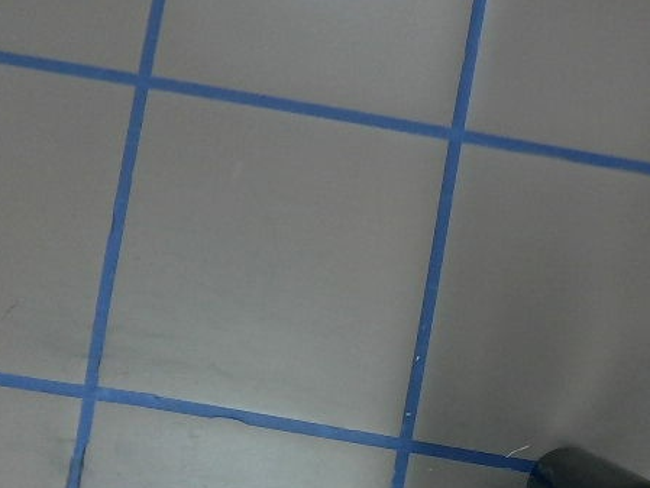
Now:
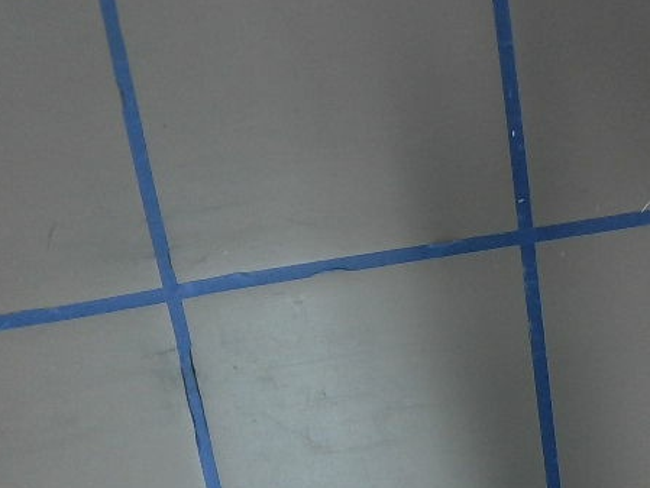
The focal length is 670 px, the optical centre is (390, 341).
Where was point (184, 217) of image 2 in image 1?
[124, 334]
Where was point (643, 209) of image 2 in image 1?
[508, 454]
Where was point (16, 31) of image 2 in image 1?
[50, 149]
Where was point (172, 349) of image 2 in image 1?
[71, 440]
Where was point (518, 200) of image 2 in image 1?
[406, 413]
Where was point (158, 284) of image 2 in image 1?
[81, 381]
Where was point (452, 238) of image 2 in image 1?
[341, 425]
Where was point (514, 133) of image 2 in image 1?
[418, 359]
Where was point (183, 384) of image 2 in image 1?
[68, 473]
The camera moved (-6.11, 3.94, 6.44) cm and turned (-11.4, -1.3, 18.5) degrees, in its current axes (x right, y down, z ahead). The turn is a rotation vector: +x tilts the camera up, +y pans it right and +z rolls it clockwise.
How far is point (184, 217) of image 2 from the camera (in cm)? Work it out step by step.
In image 1: (124, 334)
Lens distortion: small
With the camera's turn undone = (124, 334) rotated by (11.4, 1.3, -18.5) degrees = (129, 285)
Shift in y = 285 - 217 = 68 px
Pixels from centre = 285 - 341 = -56 px
Depth = (focal length · move down - pixels from centre · move ahead) / shift = (670 · 3.94 - (-56) · 6.44) / 68 = (2639.8 - (-360.64)) / 68 = 3000.44 / 68 = 44.1 cm
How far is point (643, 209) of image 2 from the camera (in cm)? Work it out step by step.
In image 1: (508, 454)
Lens distortion: small
With the camera's turn undone = (508, 454) rotated by (11.4, 1.3, -18.5) degrees = (531, 277)
Shift in x = 531 - 643 = -112 px
Pixels from centre = 531 - 390 = 141 px
Depth = (focal length · move right - pixels from centre · move ahead) / shift = (670 · (-6.11) - 141 · 6.44) / (-112) = (-4093.7 - 908.04) / (-112) = -5001.74 / (-112) = 44.7 cm
